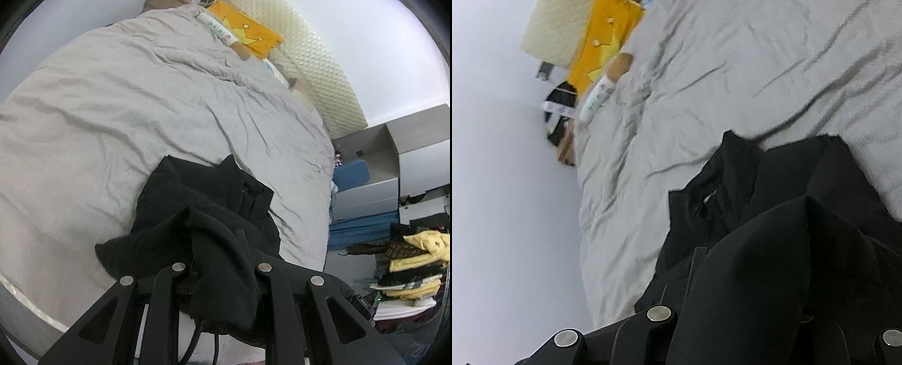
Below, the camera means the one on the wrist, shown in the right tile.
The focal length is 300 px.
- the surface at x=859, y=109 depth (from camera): 34 cm.
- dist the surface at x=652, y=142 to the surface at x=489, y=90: 165 cm.
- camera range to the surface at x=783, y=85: 47 cm.
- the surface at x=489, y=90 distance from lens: 176 cm.
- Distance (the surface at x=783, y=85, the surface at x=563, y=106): 146 cm.
